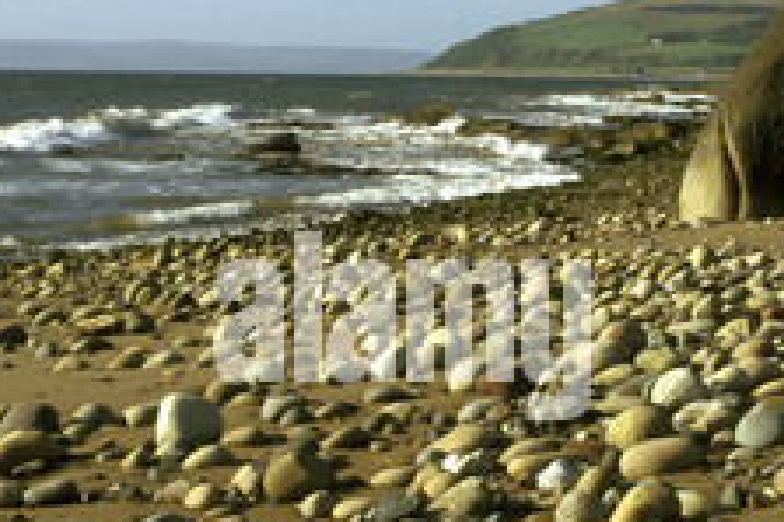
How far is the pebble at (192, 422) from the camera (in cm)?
528.5
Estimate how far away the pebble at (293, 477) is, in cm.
455.9
